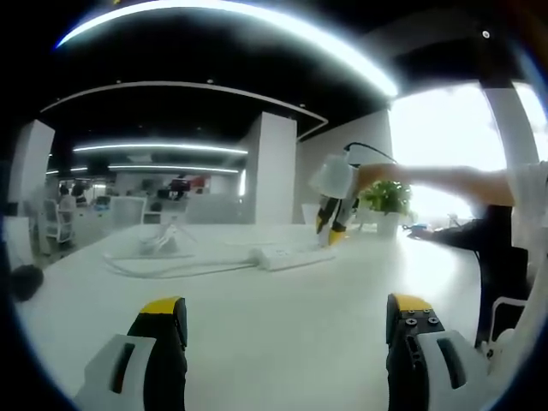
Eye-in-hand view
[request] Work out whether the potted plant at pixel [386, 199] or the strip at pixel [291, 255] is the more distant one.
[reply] the potted plant
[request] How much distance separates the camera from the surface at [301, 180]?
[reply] roughly 3.72 m
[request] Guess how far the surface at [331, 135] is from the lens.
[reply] roughly 2.97 m
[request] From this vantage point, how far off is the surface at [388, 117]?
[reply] roughly 1.95 m
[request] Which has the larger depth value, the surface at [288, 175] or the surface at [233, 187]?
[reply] the surface at [233, 187]
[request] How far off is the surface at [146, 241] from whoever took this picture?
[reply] roughly 0.34 m
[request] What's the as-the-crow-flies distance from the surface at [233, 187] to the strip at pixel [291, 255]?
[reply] roughly 4.33 m
